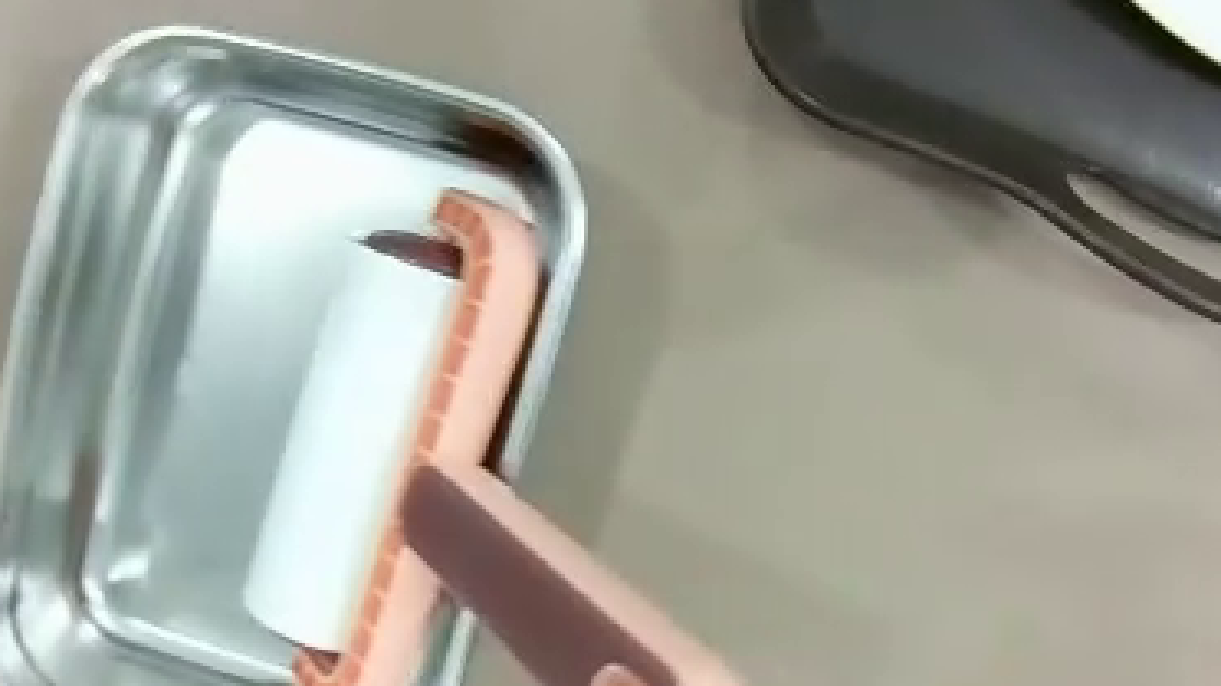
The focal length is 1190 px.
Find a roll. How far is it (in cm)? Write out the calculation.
Location: (388, 313)
Opposite edges: (289, 639), (414, 234)
Span in the image = √((414 − 289)² + (639 − 234)²) = 424 px
True span ≈ 10.6 cm
Distance = focal length × true span / span in the image = 1190 × 10.6 / 424 = 29.8 cm
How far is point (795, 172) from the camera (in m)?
0.314
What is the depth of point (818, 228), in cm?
31.6
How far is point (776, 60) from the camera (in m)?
0.283
